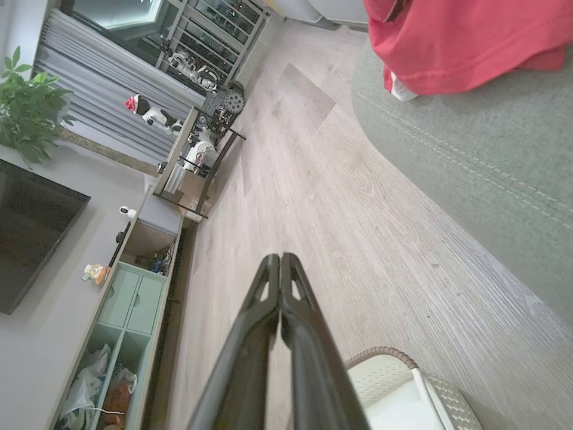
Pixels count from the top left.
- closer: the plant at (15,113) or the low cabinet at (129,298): low cabinet
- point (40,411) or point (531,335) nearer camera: point (531,335)
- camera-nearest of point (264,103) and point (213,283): point (213,283)
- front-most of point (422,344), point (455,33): point (455,33)
